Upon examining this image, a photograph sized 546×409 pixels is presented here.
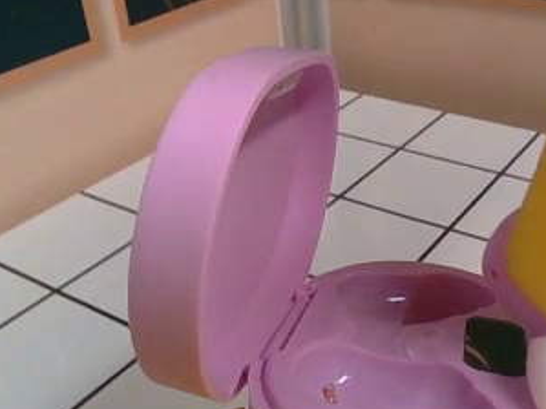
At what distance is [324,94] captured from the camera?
0.364 feet

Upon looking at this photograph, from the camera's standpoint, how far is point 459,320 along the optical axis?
0.101m

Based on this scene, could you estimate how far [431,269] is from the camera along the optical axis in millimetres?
118

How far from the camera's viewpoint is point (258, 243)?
10.6 centimetres

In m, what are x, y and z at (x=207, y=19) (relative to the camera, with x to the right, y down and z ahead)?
(-0.063, -0.184, 0.737)

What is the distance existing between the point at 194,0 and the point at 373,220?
0.305m

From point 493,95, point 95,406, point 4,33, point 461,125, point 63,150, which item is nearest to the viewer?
point 95,406

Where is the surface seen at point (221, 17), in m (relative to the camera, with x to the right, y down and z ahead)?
(-0.050, -0.191, 0.753)

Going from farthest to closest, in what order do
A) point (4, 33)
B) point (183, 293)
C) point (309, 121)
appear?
point (4, 33) > point (309, 121) > point (183, 293)

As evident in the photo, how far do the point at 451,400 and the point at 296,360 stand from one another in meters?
0.020

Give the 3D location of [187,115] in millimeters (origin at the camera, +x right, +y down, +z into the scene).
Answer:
(-8, -9, 74)

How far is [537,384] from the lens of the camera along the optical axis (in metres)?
0.079

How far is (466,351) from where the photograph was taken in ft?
0.306

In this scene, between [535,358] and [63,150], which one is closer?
[535,358]

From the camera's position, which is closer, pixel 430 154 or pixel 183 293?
pixel 183 293

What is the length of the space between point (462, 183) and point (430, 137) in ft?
0.297

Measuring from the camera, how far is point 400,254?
0.513 m

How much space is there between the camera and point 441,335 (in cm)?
9.8

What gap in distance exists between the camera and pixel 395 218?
0.555 m

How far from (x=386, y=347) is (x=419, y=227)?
455mm

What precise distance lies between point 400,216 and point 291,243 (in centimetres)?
45.3

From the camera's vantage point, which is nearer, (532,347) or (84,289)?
(532,347)
